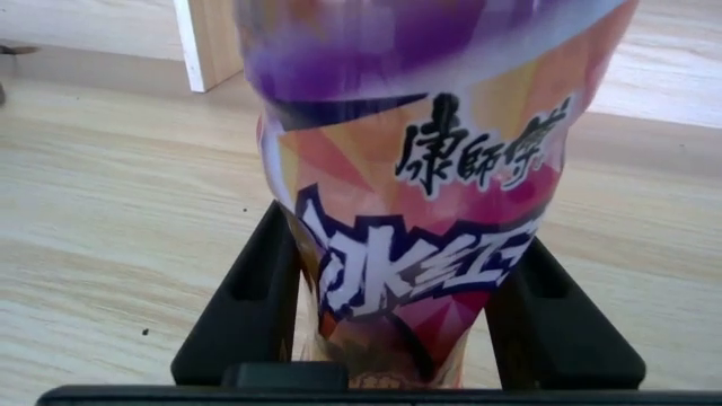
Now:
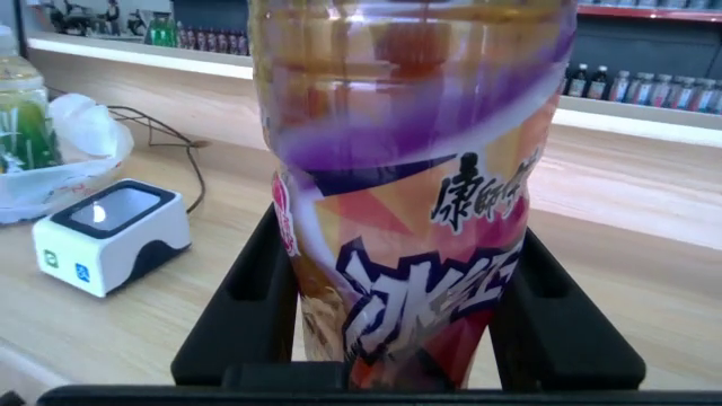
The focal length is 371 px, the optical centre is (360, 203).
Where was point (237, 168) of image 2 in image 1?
[71, 78]
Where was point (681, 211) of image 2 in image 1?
[629, 78]
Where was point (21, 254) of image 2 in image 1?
out of view
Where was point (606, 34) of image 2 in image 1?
out of view
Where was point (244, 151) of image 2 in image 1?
[88, 58]
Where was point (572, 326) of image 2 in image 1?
on the gripper
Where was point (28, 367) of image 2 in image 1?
out of view
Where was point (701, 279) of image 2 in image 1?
[648, 155]
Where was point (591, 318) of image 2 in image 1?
on the gripper
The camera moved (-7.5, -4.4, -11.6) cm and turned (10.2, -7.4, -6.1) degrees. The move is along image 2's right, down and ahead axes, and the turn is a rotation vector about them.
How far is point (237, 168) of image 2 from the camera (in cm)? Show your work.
In image 1: (71, 78)
Lens distortion: small
Without the rotation = (71, 78) rotated by (-10.2, 7.4, 6.1) degrees = (161, 131)
Parallax in x = 161 - 237 = -76 px
Pixels from centre = 161 - 360 = -199 px
Depth = (focal length × move right - pixels from centre × move ahead) / parallax = (371 × (-7.5) - (-199) × (-11.6)) / (-76) = (-2782.5 - 2308.4) / (-76) = -5090.9 / (-76) = 67.0 cm
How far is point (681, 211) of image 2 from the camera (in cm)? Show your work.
In image 1: (629, 78)
Lens distortion: small
Without the rotation = (629, 78) rotated by (-10.2, 7.4, 6.1) degrees = (707, 172)
Parallax in y = 172 - 211 = -39 px
Pixels from centre = 172 - 203 = -31 px
Depth = (focal length × move down - pixels from centre × move ahead) / parallax = (371 × (-4.4) - (-31) × (-11.6)) / (-39) = (-1632.4 - 359.6) / (-39) = -1992 / (-39) = 51.1 cm
